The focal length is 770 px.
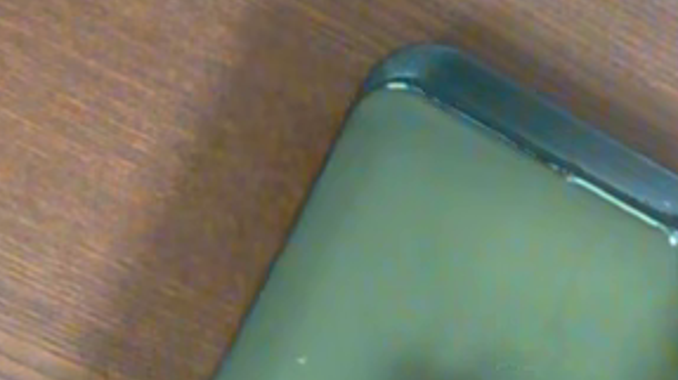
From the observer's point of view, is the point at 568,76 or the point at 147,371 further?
the point at 568,76

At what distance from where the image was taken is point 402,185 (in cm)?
28.7

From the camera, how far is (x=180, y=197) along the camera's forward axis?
0.27 meters

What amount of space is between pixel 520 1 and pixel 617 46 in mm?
43

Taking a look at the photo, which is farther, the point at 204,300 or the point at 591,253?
the point at 591,253

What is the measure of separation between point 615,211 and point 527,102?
0.222 ft

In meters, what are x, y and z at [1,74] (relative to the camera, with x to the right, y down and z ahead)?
(-0.118, -0.041, 0.257)

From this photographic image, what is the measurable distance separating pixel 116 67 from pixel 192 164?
0.143 ft

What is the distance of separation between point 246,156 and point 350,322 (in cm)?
7.1

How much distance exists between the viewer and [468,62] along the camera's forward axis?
10.34 inches

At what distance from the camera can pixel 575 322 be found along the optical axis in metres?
0.30

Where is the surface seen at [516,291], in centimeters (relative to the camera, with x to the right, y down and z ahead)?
(6.5, 3.8, 29.7)

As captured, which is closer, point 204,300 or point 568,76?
point 204,300

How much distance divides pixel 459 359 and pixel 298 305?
0.211 feet

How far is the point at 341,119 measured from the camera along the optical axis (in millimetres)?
286

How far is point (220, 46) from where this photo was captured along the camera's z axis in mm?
276

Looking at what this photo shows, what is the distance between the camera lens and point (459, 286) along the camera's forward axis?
0.958 feet

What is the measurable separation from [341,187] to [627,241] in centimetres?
11.3

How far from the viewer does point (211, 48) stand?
27.5 cm

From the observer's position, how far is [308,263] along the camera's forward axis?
0.28m

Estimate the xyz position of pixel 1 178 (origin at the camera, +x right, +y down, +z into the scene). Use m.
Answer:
(-0.118, -0.004, 0.256)
